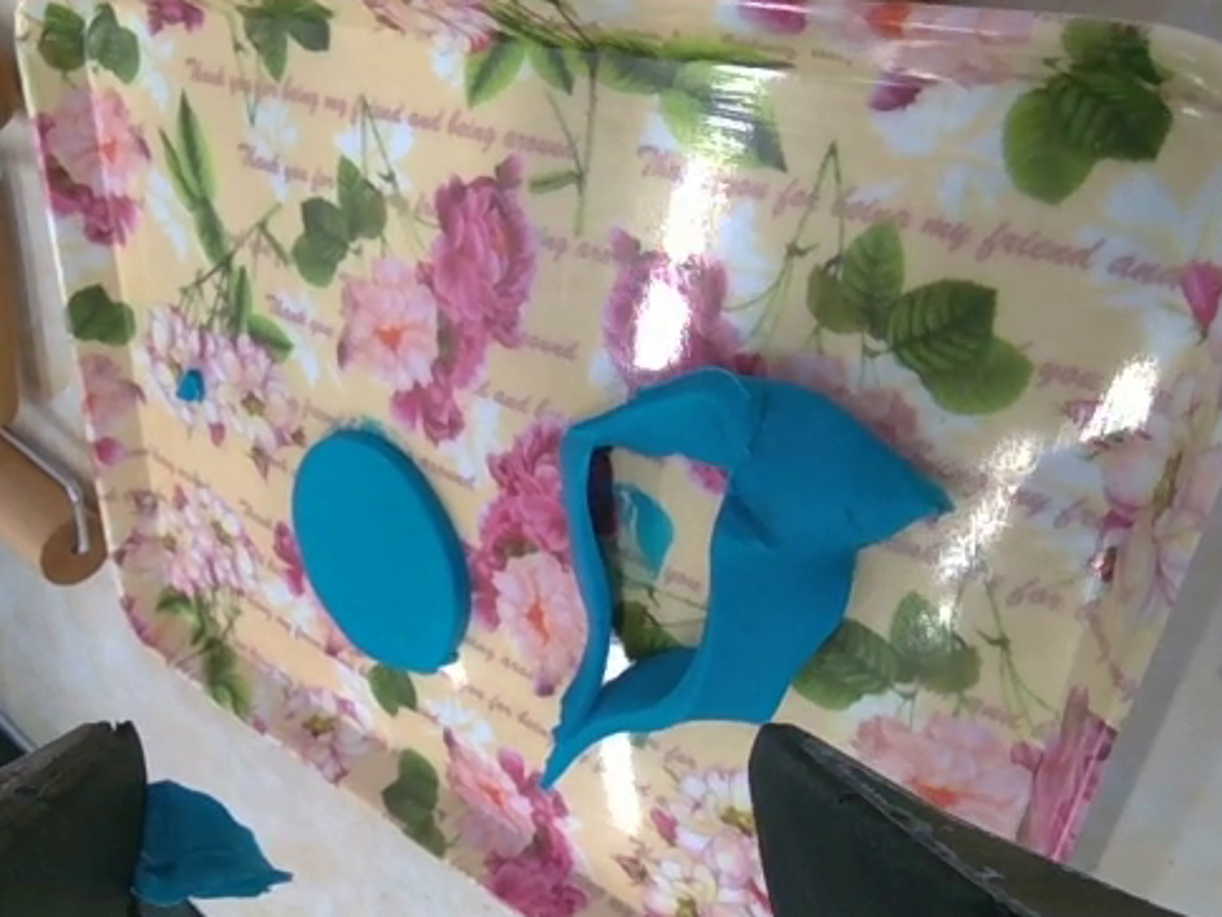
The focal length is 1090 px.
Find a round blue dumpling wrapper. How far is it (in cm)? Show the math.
Location: (369, 517)
Edge pixels: (324, 439), (438, 667)
Apparent size = sqrt((438 - 324)^2 + (667 - 439)^2) = 255 px
Actual size ≈ 6.5 cm
Distance from the camera = focal length * actual size / apparent size = 1090 * 6.5 / 255 = 27.8 cm
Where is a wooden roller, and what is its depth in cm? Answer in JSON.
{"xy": [18, 505], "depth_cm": 39.5}
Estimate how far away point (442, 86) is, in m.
0.215
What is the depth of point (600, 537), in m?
0.229
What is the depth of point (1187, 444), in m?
0.141
